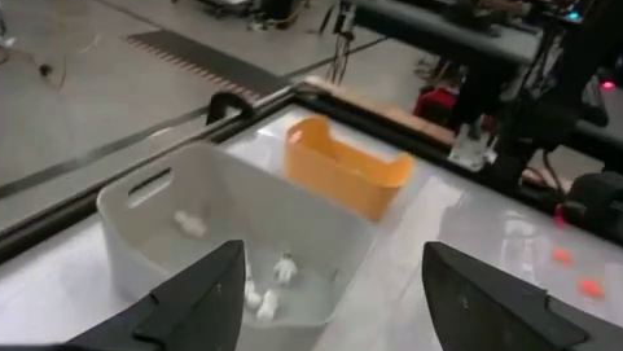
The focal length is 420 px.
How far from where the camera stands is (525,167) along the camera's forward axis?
2.089 ft

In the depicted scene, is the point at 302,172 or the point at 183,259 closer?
the point at 183,259

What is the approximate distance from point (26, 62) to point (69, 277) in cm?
270.2

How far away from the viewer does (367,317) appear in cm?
37.8

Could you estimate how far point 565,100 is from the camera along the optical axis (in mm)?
561

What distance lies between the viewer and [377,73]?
3706 millimetres

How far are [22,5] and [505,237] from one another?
12.839ft

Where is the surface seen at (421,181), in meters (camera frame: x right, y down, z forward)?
(0.159, 0.010, 0.615)

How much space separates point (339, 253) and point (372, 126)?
368 mm

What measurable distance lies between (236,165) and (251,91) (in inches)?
100.88

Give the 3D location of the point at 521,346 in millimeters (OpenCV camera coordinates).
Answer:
(34, 28, 68)

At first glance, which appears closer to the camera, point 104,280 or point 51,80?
point 104,280

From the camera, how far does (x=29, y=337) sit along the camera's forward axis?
11.11 inches

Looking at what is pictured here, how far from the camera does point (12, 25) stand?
285.5 centimetres

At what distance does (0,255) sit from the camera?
320 mm

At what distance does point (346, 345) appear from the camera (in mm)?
347

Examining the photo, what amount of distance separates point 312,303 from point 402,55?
4318mm

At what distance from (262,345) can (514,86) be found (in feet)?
2.648

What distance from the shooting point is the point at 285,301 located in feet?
1.195

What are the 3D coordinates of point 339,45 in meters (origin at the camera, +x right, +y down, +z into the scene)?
(0.078, -0.359, 1.178)

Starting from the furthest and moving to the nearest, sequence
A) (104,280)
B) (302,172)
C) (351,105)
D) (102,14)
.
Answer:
(102,14), (351,105), (302,172), (104,280)

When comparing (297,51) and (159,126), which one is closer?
(159,126)

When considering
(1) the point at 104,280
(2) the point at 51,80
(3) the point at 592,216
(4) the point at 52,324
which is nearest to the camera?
(4) the point at 52,324
